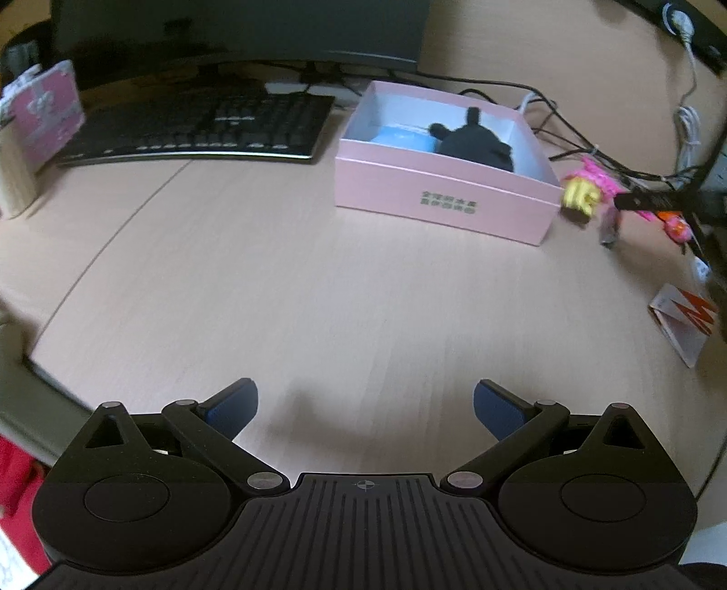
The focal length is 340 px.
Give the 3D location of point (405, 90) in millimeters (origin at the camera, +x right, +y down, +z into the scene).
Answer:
(52, -262, 363)

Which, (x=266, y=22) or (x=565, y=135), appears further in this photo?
(x=565, y=135)

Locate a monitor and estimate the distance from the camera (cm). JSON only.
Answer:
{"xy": [226, 36], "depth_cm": 32.9}

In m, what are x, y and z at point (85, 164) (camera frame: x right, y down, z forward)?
(-0.401, -0.200, 0.338)

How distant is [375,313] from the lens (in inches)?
9.13

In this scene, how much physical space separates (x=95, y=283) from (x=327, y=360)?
0.214 m

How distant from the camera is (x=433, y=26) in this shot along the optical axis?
37.3 cm

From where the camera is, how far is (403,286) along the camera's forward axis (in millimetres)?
249

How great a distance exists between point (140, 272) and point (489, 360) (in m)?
0.275

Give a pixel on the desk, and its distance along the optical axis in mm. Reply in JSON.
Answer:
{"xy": [317, 295], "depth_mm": 237}

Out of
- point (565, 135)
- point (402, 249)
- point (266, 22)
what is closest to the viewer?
point (402, 249)

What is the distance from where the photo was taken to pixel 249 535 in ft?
0.145

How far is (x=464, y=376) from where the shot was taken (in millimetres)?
208

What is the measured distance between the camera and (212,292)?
23.2 centimetres

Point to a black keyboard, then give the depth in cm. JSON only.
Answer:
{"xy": [204, 132], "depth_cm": 32.8}

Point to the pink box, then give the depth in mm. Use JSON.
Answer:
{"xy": [435, 199], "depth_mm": 272}

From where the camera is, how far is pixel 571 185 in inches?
12.17

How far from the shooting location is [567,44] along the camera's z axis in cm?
32.5

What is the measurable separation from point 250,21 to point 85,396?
0.455m

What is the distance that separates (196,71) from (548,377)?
0.644 meters
